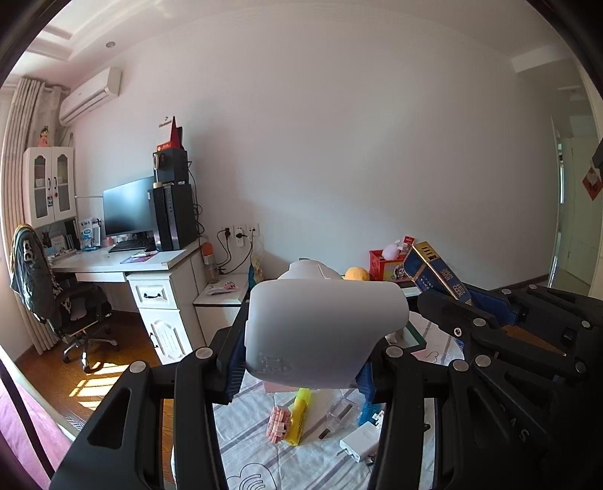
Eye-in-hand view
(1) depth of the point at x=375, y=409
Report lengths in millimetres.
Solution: 263
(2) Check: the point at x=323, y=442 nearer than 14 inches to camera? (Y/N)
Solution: Y
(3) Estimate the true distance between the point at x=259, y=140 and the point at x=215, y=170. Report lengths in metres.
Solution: 0.35
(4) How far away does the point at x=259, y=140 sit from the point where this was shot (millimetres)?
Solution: 1361
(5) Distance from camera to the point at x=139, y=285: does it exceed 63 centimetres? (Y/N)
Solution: Y
